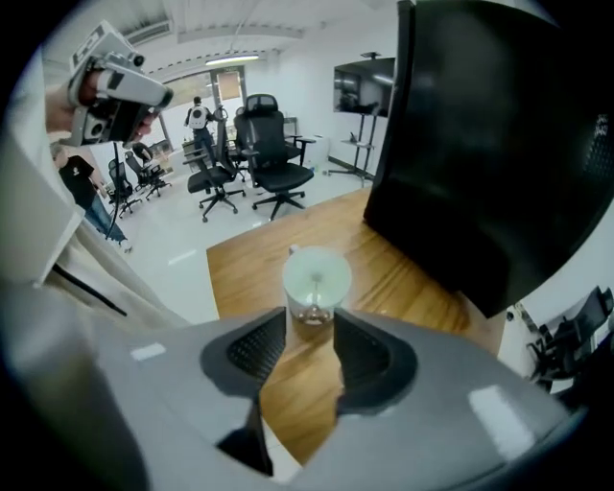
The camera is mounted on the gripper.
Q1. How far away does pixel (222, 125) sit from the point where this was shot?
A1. 109.5 cm.

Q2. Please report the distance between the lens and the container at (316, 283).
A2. 15.8 cm.

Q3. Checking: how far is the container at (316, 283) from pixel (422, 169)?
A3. 25.4 cm.

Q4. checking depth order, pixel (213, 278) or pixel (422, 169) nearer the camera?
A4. Pixel (422, 169).

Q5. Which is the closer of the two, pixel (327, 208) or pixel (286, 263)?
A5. Pixel (286, 263).

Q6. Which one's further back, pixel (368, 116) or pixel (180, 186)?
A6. Pixel (180, 186).

